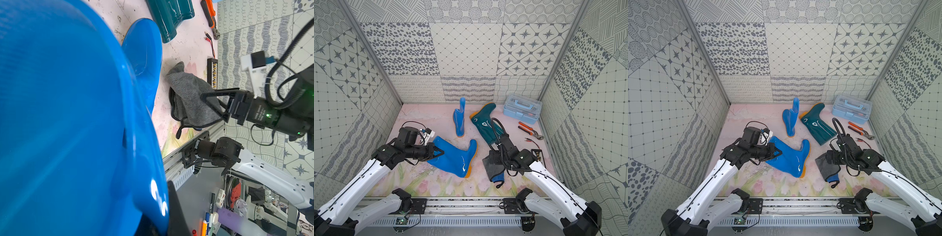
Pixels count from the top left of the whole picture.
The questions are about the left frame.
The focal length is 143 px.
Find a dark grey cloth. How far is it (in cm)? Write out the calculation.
Position in the image: (191, 99)
Edges: (180, 62), (199, 129)
Apparent size = sqrt((199 - 180)^2 + (129 - 62)^2) = 70 px
Physical size: about 18.8 cm
Depth = focal length * physical size / apparent size = 143 * 18.8 / 70 = 38.4 cm
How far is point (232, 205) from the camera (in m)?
0.807
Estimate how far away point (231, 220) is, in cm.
71.4
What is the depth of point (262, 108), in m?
0.295
